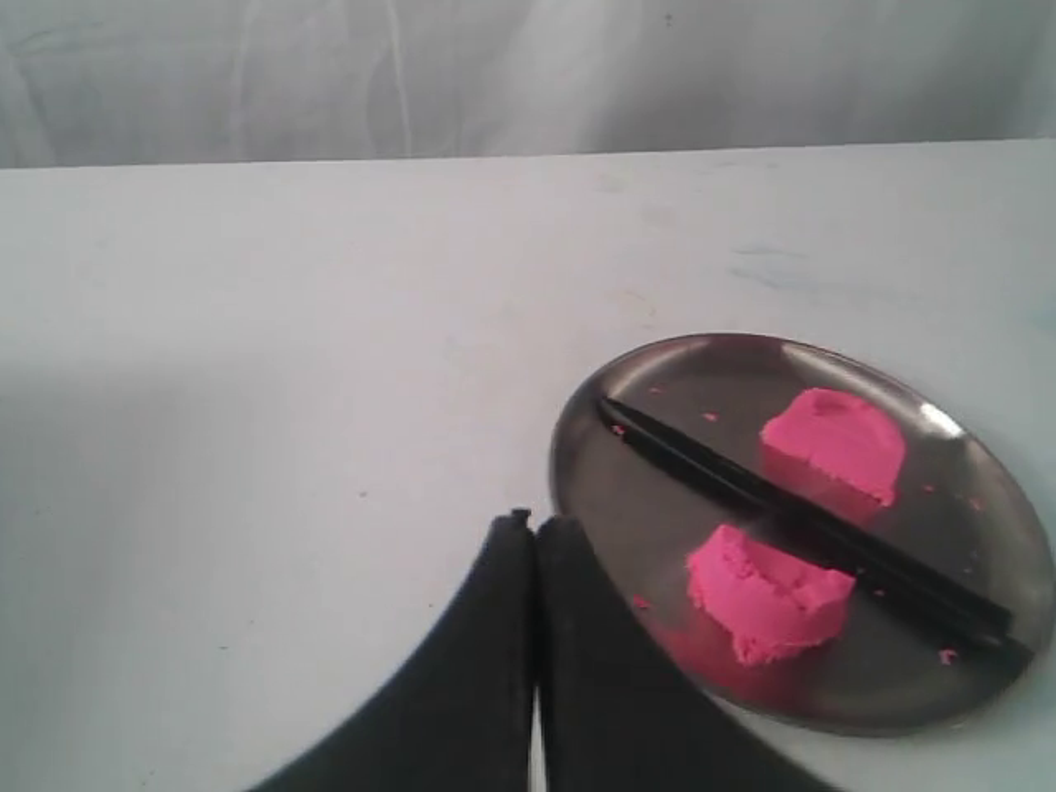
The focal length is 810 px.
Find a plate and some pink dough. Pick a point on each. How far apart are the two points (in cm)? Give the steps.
Plate: at (888, 677), depth ~ 37.2 cm
Pink dough: at (782, 606), depth ~ 36.0 cm
Difference in the image plane ~ 6.2 cm
Depth difference = 37.2 - 36.0 = 1.2 cm
Straight-line distance = sqrt(difference in the image plane**2 + depth difference**2) = sqrt(6.2**2 + 1.2**2) = 6.3 cm
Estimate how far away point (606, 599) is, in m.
0.091
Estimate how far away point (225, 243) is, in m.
0.607
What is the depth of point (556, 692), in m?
0.077
